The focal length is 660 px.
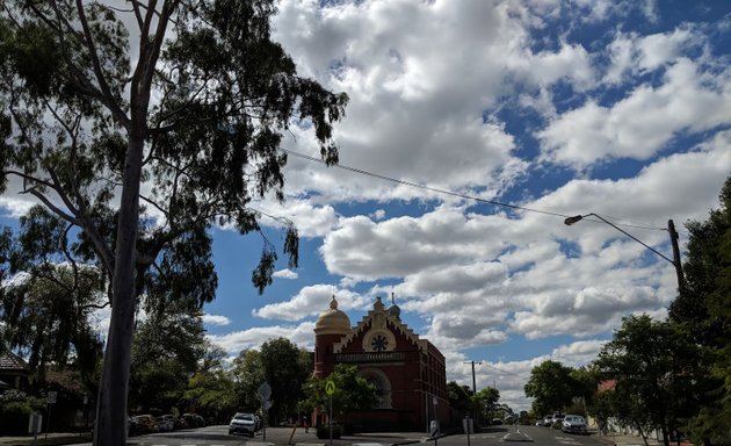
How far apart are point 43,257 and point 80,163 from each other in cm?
441

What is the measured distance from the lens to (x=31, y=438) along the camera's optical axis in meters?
35.2

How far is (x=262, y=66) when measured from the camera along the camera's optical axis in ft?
65.7

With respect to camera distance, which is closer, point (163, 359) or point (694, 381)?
point (694, 381)

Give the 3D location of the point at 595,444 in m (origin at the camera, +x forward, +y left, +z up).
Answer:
(37.19, -13.07, -12.54)

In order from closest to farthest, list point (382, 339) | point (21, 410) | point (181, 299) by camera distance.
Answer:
point (181, 299) < point (21, 410) < point (382, 339)

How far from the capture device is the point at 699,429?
1247 centimetres

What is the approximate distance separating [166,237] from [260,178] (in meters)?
4.33

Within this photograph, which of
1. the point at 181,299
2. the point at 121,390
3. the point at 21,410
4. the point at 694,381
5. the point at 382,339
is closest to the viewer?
the point at 121,390

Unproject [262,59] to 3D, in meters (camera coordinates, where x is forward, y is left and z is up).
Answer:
(19.94, 3.12, 4.96)

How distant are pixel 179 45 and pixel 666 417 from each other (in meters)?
19.6

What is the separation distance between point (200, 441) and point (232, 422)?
860cm

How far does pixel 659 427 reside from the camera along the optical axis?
2167cm

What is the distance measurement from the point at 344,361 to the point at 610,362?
39.9 meters

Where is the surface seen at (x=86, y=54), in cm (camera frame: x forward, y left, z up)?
(2239, 953, 577)

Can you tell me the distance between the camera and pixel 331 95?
71.2ft

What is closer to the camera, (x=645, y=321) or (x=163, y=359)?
(x=645, y=321)

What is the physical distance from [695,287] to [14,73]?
25285 mm

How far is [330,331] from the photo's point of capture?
6359 centimetres

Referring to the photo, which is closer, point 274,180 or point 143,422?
point 274,180

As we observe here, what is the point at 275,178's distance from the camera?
22.4m

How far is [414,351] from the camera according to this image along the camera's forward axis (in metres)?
59.1

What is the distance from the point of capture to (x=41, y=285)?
30.6m
